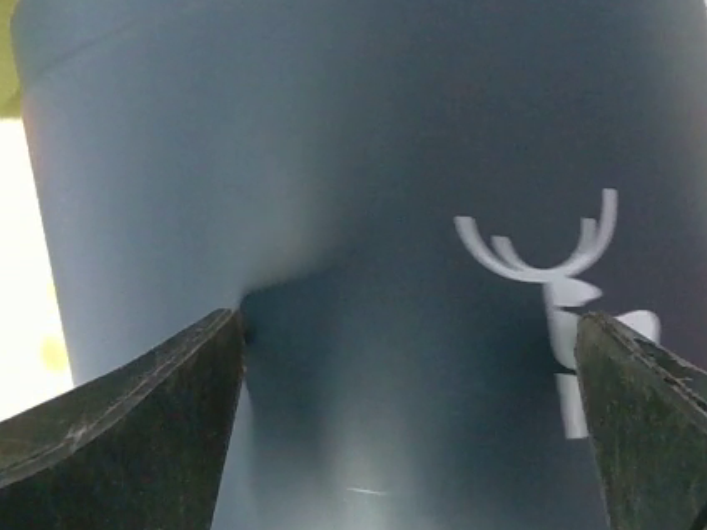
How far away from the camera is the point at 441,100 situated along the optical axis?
149 millimetres

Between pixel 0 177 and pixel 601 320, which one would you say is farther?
pixel 0 177

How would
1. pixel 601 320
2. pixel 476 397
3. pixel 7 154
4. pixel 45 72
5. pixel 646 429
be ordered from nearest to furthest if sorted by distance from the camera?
pixel 646 429
pixel 601 320
pixel 476 397
pixel 45 72
pixel 7 154

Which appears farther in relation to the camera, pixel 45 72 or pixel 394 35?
pixel 45 72

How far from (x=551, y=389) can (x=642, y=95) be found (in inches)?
2.76

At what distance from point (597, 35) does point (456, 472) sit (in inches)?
3.97

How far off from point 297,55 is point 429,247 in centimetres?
4.9

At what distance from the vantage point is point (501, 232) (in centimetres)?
15.3

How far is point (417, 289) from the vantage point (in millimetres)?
153

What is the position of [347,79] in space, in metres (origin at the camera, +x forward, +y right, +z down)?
(0.149, -0.001, -0.039)

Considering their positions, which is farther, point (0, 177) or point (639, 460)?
point (0, 177)

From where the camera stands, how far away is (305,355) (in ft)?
0.52

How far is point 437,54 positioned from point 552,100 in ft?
0.09

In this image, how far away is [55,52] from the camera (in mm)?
180

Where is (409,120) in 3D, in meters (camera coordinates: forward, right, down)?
(0.150, 0.012, -0.030)

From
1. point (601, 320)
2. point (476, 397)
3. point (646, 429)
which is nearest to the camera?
point (646, 429)

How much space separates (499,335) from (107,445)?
0.09m

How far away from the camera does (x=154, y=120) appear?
6.41 inches

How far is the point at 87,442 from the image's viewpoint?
3.33 inches

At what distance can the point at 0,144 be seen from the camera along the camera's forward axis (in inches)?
23.10

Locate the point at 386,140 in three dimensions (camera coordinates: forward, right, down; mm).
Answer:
(151, 7, -26)

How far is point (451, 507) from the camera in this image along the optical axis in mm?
156

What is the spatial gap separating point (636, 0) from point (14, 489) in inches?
6.12
